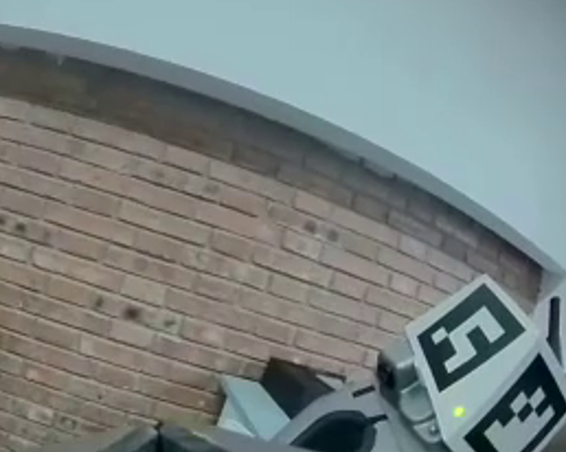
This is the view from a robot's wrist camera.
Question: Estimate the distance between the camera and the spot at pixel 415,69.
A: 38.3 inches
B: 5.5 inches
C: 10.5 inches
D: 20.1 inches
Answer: A

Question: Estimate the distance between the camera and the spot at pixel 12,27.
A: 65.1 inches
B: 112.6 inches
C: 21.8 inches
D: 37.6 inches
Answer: C

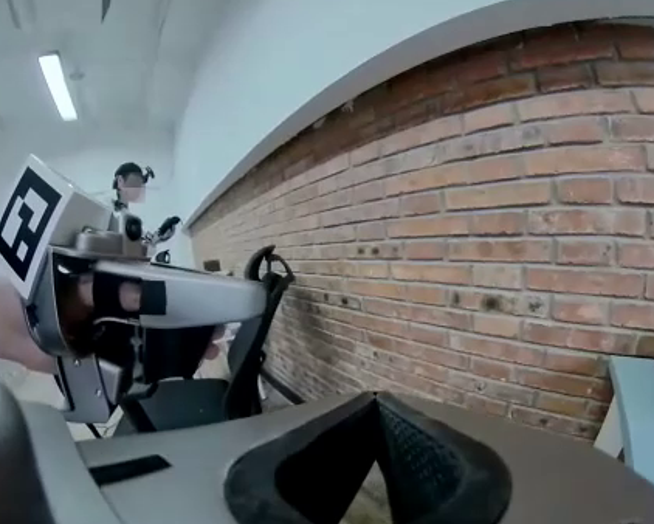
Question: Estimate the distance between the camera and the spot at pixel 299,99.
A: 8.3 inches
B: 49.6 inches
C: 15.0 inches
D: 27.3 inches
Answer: D

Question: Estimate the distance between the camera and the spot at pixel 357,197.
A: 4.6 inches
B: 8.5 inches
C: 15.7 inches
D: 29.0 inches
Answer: D

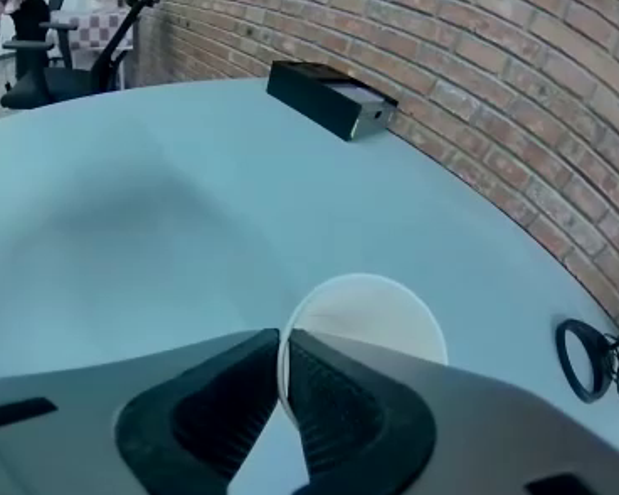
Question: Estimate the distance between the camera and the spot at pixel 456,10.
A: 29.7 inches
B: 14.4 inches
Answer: B

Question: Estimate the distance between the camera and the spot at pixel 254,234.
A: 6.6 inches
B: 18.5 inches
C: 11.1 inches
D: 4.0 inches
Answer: C

